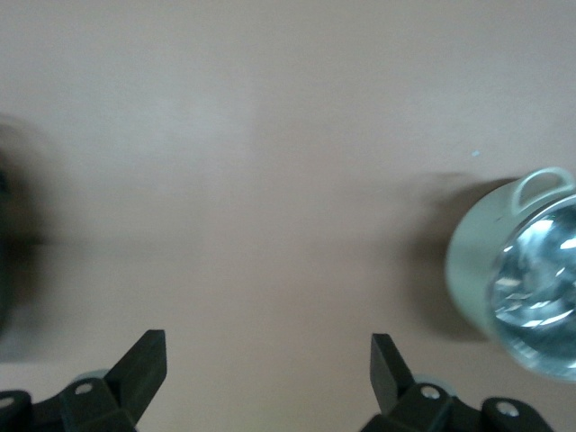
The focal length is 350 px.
Q1. What depth does the camera see the surface at (48,180) at (inches)? Roughly is fine.
A1. 21

Q2. How far does the camera sit from the surface at (253,380) (inches)? Roughly is fine.
A2. 23

Q3. What is the depth value of the surface at (319,354) (inches)? Roughly is fine.
A3. 23

Q4. How far apart are the surface at (140,83) and the surface at (47,40) in real space, point to point (inches)? Roughly is fine.
A4. 6

Q5. How far back from the lens is the surface at (181,76) (inches)? Roughly is fine.
A5. 20

Q6. Checking: how far is the surface at (277,196) from my camera right now (inches)? Roughly is fine.
A6. 21

Q7. camera to the surface at (47,40) distance pls
Report lengths in inches. Roughly is fine.
A7. 20

Q8. how far away is the surface at (140,83) from the camera in this shot
Report lengths in inches. Roughly is fine.
A8. 20

